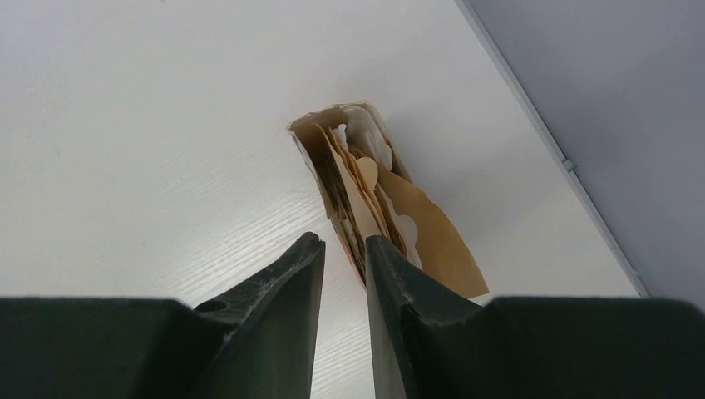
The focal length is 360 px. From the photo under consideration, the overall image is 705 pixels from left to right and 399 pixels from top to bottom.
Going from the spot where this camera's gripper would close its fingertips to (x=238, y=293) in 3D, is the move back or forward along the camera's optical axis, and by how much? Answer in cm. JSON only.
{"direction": "back", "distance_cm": 6.5}

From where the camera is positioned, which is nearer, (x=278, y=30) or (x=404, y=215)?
(x=404, y=215)

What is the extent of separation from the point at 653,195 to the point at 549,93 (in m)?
0.136

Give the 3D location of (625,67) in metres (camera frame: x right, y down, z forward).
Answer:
(0.217, -0.102, 0.278)

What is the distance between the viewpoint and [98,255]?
363 millimetres

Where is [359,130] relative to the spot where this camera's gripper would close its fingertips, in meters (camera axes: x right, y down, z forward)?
(0.009, -0.063, 0.088)

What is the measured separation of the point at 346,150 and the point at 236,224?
0.194 metres

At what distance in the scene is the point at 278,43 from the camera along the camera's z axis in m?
0.370

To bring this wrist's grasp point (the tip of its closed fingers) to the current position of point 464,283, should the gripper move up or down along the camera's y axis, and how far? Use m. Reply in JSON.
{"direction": "down", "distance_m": 0.028}

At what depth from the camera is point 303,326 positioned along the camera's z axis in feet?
0.340

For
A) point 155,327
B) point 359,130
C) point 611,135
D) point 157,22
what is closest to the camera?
point 155,327

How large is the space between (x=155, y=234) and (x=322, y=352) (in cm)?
20.6

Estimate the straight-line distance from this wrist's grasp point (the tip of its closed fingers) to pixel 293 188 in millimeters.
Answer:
221

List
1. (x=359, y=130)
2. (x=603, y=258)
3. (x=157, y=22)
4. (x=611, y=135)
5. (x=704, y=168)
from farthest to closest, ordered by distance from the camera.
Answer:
(x=157, y=22), (x=603, y=258), (x=611, y=135), (x=704, y=168), (x=359, y=130)

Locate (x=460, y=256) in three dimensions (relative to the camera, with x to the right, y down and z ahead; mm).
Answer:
(60, 32, 195)

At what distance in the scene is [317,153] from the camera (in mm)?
226

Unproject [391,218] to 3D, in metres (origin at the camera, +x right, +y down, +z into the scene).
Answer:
(0.023, 0.011, 0.201)

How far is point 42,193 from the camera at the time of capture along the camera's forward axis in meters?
0.368

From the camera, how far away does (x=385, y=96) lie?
364 mm

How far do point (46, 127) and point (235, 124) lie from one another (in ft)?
0.662

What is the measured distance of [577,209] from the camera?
35.4cm

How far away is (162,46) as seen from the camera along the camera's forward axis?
0.374 meters

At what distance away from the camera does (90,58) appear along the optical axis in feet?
1.230

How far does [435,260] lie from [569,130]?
0.275 metres

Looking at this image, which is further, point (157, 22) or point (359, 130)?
point (157, 22)

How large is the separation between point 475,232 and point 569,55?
0.183m

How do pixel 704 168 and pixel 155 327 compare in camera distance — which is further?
pixel 704 168
